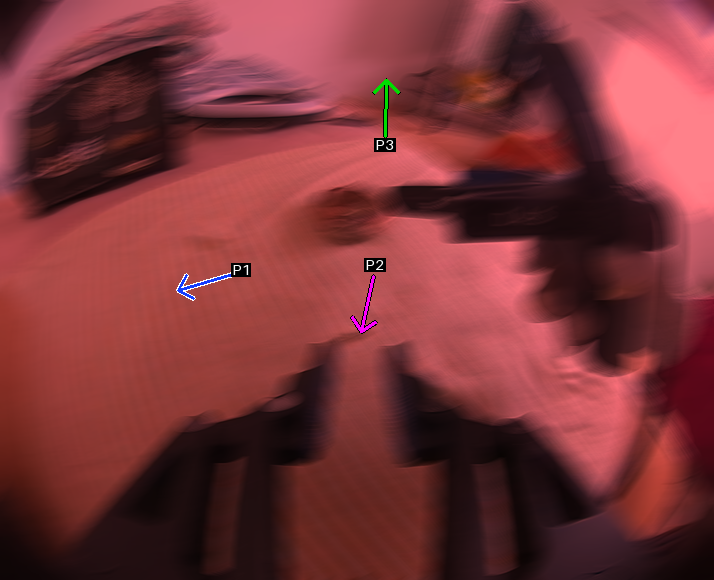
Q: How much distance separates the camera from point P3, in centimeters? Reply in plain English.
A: Somewhere near 159.7 centimeters.
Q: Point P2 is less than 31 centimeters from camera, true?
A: yes
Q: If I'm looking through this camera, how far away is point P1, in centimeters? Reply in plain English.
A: It's roughly 15.8 centimeters from the lens.
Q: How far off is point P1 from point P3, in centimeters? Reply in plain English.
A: Roughly 207.7 centimeters in a straight line.
